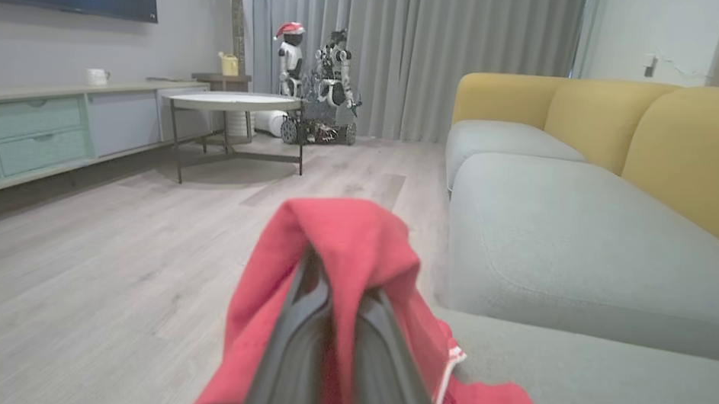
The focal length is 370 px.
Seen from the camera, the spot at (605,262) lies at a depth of 66.8 centimeters.
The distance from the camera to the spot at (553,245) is 71.9 centimeters.
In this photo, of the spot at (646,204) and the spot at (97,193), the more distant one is the spot at (97,193).
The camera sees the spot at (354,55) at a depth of 371.6 centimeters.
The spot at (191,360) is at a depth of 82.1 centimeters.
